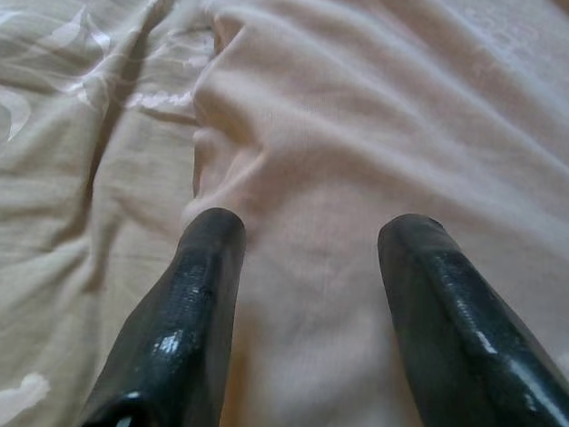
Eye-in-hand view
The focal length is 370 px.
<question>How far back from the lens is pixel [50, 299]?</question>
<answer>Looks like 17.9 cm.</answer>
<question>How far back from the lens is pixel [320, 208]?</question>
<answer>Looks like 12.6 cm.</answer>
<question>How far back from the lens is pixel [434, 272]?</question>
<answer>Looks like 6.9 cm.</answer>
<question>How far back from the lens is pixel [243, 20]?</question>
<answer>Looks like 15.7 cm.</answer>
